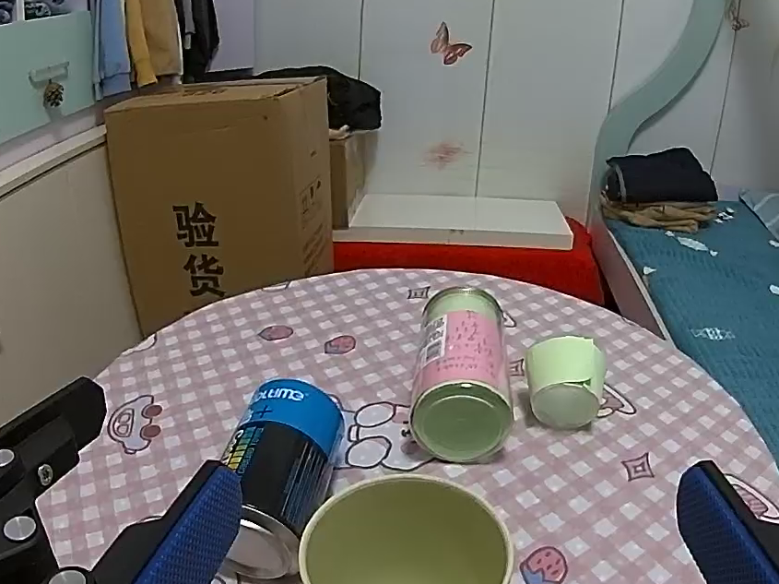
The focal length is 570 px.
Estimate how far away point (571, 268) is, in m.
1.542
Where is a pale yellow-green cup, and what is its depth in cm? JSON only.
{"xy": [562, 369], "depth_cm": 39.0}
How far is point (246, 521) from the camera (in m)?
0.255
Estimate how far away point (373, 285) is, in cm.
59.7
